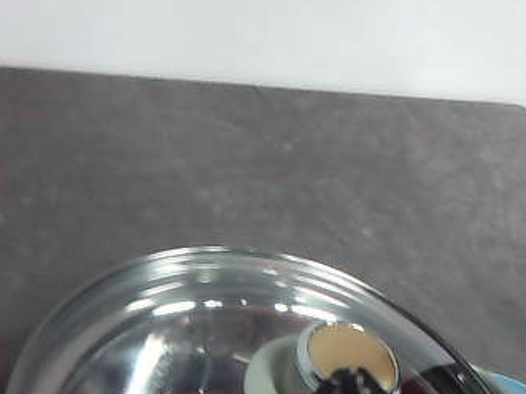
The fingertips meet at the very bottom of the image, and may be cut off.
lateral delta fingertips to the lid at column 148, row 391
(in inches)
left 3.9 inches
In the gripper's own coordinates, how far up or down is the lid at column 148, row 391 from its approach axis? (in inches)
down 4.8 inches
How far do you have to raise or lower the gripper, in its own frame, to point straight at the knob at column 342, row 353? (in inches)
down 2.8 inches
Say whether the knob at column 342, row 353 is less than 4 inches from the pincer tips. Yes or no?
no
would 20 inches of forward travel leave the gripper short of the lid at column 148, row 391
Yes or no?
no
